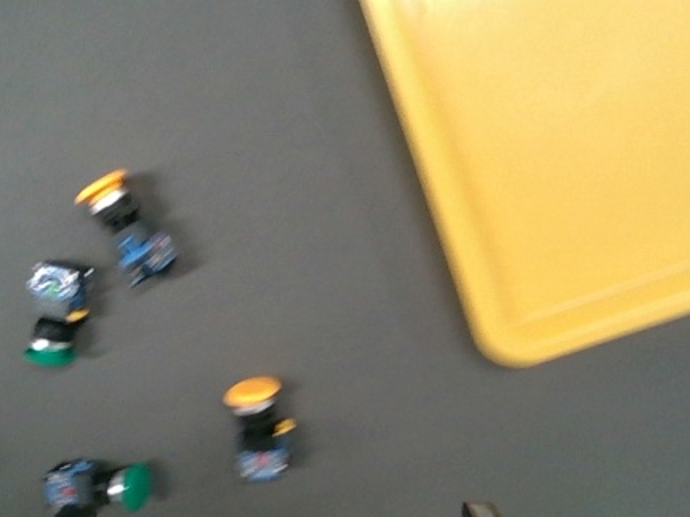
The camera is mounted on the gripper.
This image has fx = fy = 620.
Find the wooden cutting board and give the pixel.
I can't tell, because I don't see any wooden cutting board.

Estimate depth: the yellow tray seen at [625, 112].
45.8 centimetres

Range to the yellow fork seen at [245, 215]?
I'd need a view that shows the yellow fork, and this one doesn't.

